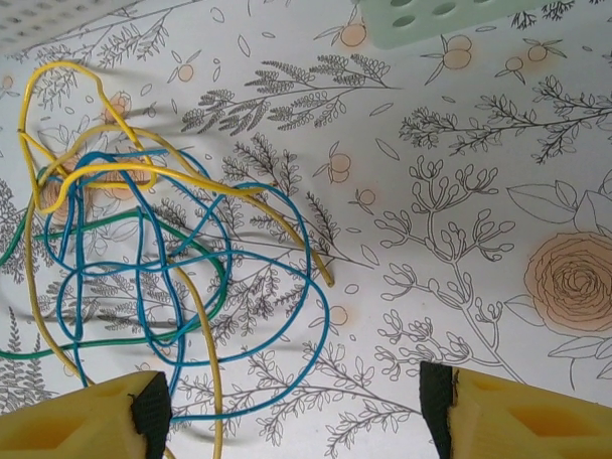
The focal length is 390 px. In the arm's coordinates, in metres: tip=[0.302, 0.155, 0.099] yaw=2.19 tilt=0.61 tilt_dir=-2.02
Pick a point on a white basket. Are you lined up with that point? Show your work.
White basket: pixel (6, 23)
Spot straight below the gripper: (358, 332)
Gap right in the image ≈ -0.170 m
Gap up in the image ≈ 0.159 m
Image right, in the arm's axes = (cos(yaw), sin(yaw)) = (cos(2.19), sin(2.19)) = (-0.580, 0.814)
Image up, in the arm's axes = (-sin(yaw), cos(yaw)) = (-0.814, -0.580)
Move = gap right · image right + gap up · image up = -0.170 · (-0.580, 0.814) + 0.159 · (-0.814, -0.580) = (-0.031, -0.231) m
Goal = tip + move = (0.302, 0.155) + (-0.031, -0.231) = (0.271, -0.076) m
Distance to move = √((-0.031)² + (-0.231)²) = 0.233 m
Lined up (within 0.02 m)? 0.233 ≥ 0.02, so no
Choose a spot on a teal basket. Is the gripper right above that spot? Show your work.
Teal basket: pixel (398, 20)
Spot straight below the gripper: (358, 332)
Gap right in the image ≈ 0.025 m
Gap up in the image ≈ 0.122 m
Image right, in the arm's axes = (cos(yaw), sin(yaw)) = (cos(2.19), sin(2.19)) = (-0.580, 0.814)
Image up, in the arm's axes = (-sin(yaw), cos(yaw)) = (-0.814, -0.580)
Move = gap right · image right + gap up · image up = 0.025 · (-0.580, 0.814) + 0.122 · (-0.814, -0.580) = (-0.114, -0.050) m
Goal = tip + move = (0.302, 0.155) + (-0.114, -0.050) = (0.188, 0.105) m
Distance to move = √((-0.114)² + (-0.050)²) = 0.124 m
Lined up (within 0.02 m)? 0.124 ≥ 0.02, so no
